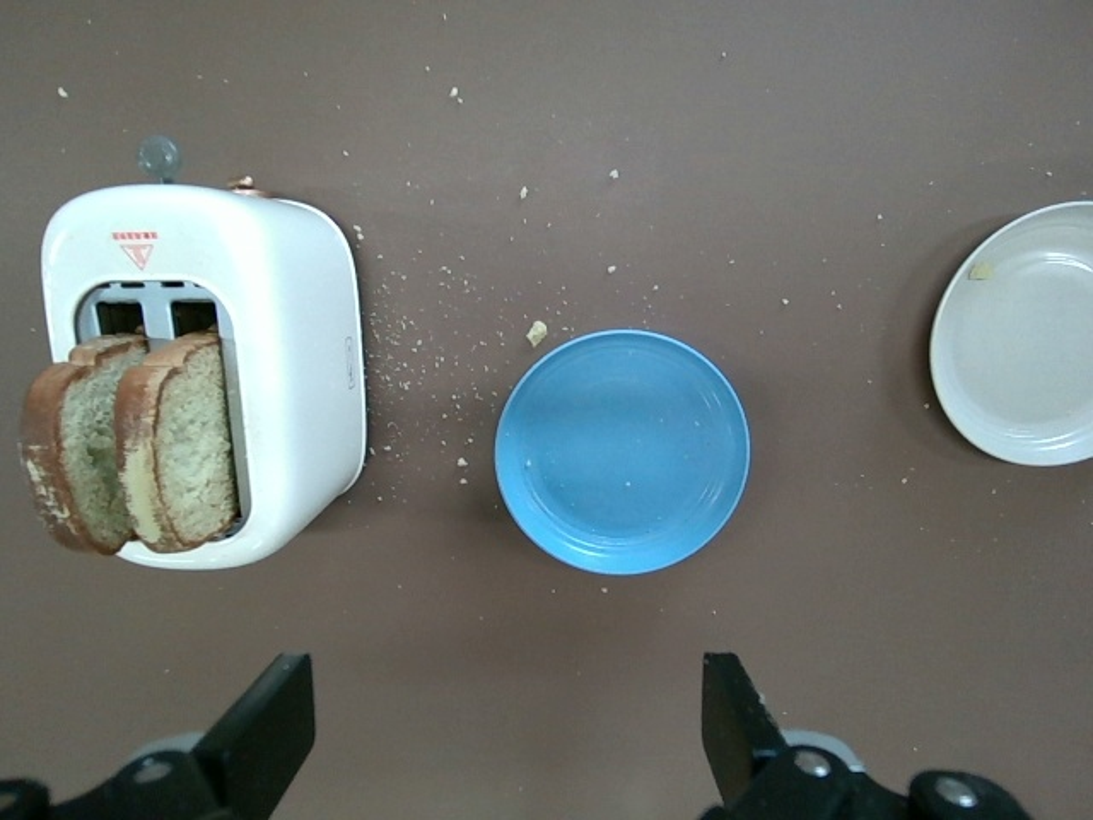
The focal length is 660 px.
object width the blue plate: 197 mm
viewer distance to the toaster: 351 mm
farther from viewpoint the slice at column 65, row 436 vs the blue plate: the blue plate
